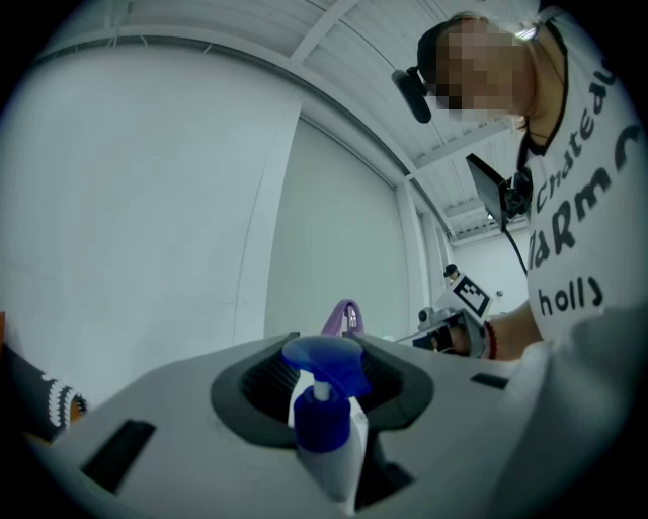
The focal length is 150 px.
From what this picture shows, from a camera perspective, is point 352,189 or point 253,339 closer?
point 253,339

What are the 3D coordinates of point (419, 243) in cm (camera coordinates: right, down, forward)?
(112.6, -18.7, 157.6)

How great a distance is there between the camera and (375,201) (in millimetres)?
1454

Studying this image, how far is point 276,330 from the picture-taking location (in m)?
0.655

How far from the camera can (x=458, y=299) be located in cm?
16.0

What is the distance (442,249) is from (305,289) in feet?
10.452

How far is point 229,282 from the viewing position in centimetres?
42.3

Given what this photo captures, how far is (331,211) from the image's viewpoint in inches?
40.52

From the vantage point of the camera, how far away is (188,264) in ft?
1.180

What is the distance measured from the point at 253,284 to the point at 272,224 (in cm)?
22.8

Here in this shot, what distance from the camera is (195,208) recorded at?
391mm

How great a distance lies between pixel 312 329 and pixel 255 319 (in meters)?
0.403

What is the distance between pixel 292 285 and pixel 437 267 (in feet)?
7.931

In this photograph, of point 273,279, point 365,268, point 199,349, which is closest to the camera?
point 199,349

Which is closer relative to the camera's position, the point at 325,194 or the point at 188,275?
the point at 188,275

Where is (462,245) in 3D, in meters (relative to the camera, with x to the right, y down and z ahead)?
(3.707, -0.377, 3.191)

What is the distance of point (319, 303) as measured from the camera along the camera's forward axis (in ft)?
2.710
